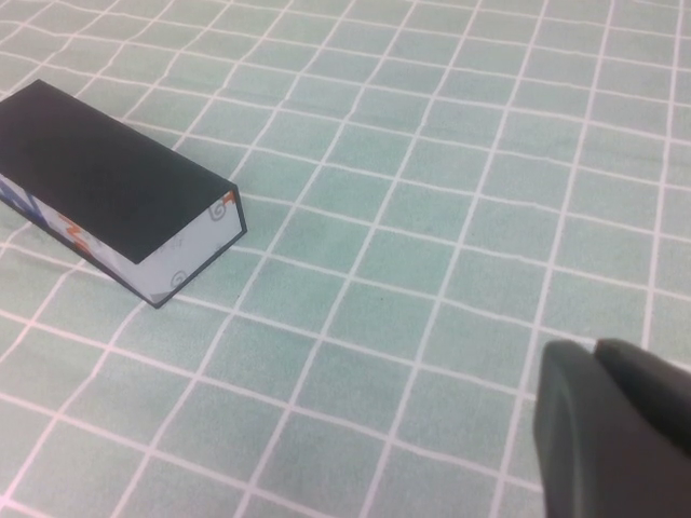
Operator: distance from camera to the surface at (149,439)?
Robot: About 11.7 inches from the camera.
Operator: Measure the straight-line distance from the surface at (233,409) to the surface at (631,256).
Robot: I get 8.7 inches.
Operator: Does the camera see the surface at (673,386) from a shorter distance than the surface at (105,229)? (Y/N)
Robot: Y
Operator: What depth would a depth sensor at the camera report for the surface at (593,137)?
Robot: The depth is 16.3 inches.
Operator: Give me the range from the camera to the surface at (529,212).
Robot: Estimated at 14.8 inches.
